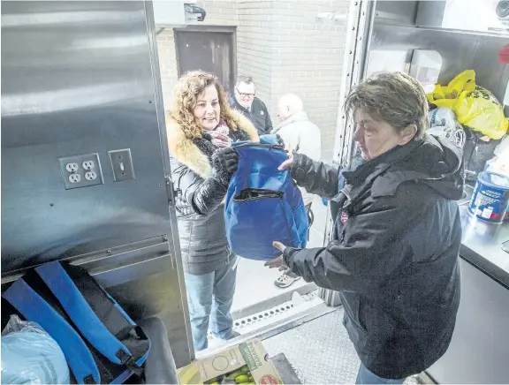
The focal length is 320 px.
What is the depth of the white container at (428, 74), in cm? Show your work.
Edge pixels: (426, 49), (426, 93)
Physical size ≈ 23.9 cm
Size in the image = 93 - 49 = 44 px
Depth = focal length * physical size / size in the image = 320 * 23.9 / 44 = 173.8 cm
